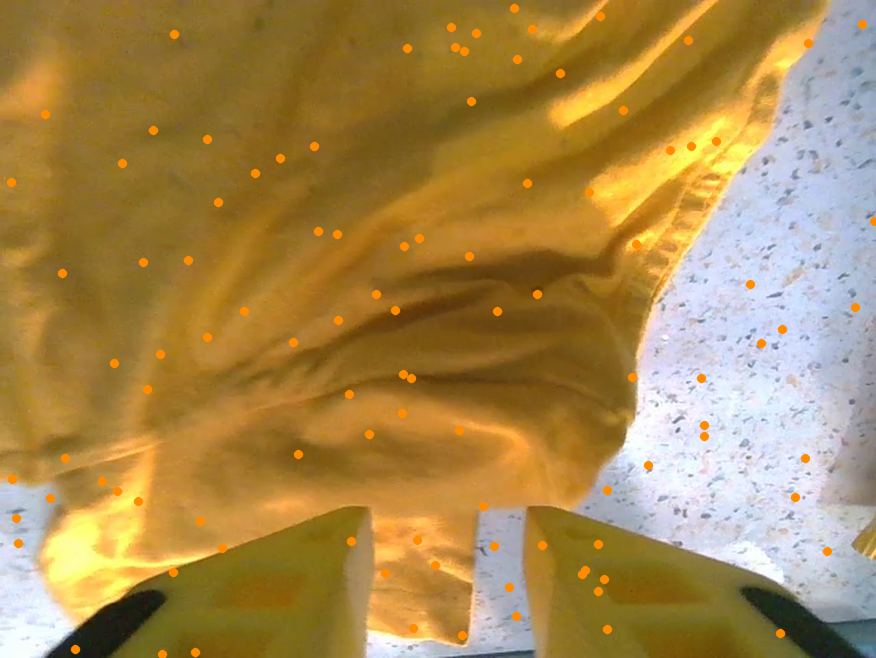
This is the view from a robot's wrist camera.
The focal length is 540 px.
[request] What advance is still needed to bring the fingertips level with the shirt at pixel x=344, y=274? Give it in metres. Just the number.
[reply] 0.087
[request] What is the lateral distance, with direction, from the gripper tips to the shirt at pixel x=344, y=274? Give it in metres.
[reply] 0.031 to the left
